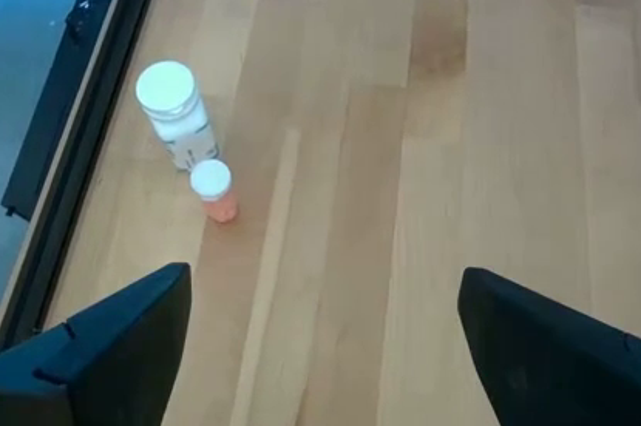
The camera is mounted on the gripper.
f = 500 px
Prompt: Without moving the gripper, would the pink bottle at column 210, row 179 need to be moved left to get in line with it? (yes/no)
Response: No.

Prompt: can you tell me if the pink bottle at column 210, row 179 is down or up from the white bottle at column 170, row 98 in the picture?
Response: Down.

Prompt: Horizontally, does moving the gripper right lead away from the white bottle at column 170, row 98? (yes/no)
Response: Yes.

